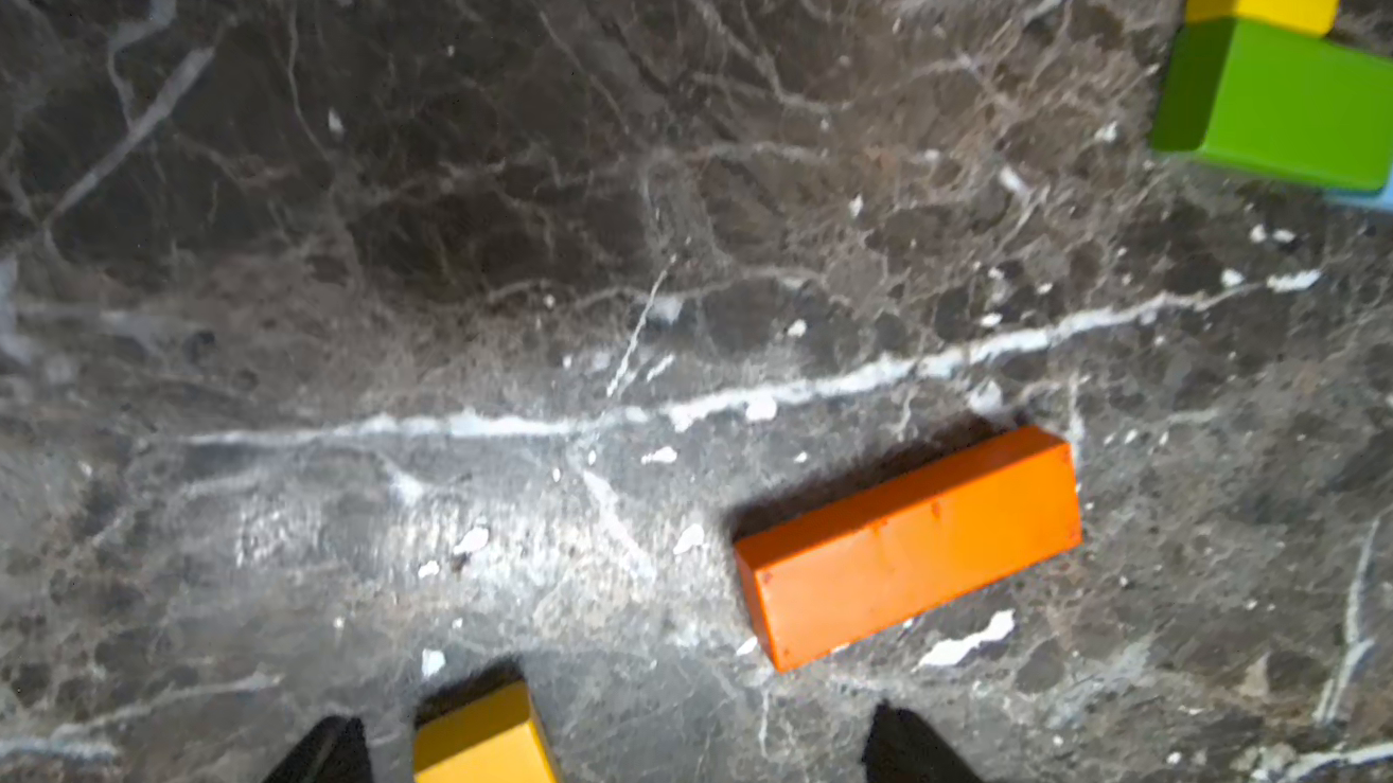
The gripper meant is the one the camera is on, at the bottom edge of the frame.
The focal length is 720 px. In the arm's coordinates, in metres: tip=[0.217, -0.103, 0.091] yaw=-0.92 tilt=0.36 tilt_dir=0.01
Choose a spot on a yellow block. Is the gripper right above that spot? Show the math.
Yellow block: pixel (487, 779)
Where the gripper would land: (534, 504)
Offset right in the image: about -0.014 m
Offset up in the image: about -0.058 m
Image right, in the arm's axes = (cos(yaw), sin(yaw)) = (cos(-0.92), sin(-0.92)) = (0.606, -0.796)
Image up, in the arm's axes = (-sin(yaw), cos(yaw)) = (0.796, 0.606)
Move = offset right * image right + offset up * image up = -0.014 * (0.606, -0.796) + (-0.058) * (0.796, 0.606) = (-0.055, -0.024) m
New position = tip + move = (0.217, -0.103) + (-0.055, -0.024) = (0.162, -0.127) m
Distance to move = sqrt((-0.055)^2 + (-0.024)^2) = 0.060 m
Lined up (within 0.02 m)? 0.060 >= 0.02, so no
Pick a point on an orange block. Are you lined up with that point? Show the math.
Orange block: pixel (981, 514)
Where the gripper would land: (534, 504)
Offset right in the image: about 0.111 m
Offset up in the image: about -0.006 m
Image right, in the arm's axes = (cos(yaw), sin(yaw)) = (cos(-0.92), sin(-0.92)) = (0.606, -0.796)
Image up, in the arm's axes = (-sin(yaw), cos(yaw)) = (0.796, 0.606)
Move = offset right * image right + offset up * image up = 0.111 * (0.606, -0.796) + (-0.006) * (0.796, 0.606) = (0.062, -0.092) m
New position = tip + move = (0.217, -0.103) + (0.062, -0.092) = (0.279, -0.195) m
Distance to move = sqrt(0.062^2 + (-0.092)^2) = 0.111 m
Lined up (within 0.02 m)? 0.111 >= 0.02, so no
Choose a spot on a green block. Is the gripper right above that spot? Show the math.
Green block: pixel (1277, 104)
Where the gripper would land: (534, 504)
Offset right in the image: about 0.180 m
Offset up in the image: about 0.088 m
Image right, in the arm's axes = (cos(yaw), sin(yaw)) = (cos(-0.92), sin(-0.92)) = (0.606, -0.796)
Image up, in the arm's axes = (-sin(yaw), cos(yaw)) = (0.796, 0.606)
Move = offset right * image right + offset up * image up = 0.180 * (0.606, -0.796) + 0.088 * (0.796, 0.606) = (0.179, -0.090) m
New position = tip + move = (0.217, -0.103) + (0.179, -0.090) = (0.396, -0.193) m
Distance to move = sqrt(0.179^2 + (-0.090)^2) = 0.200 m
Lined up (within 0.02 m)? 0.200 >= 0.02, so no
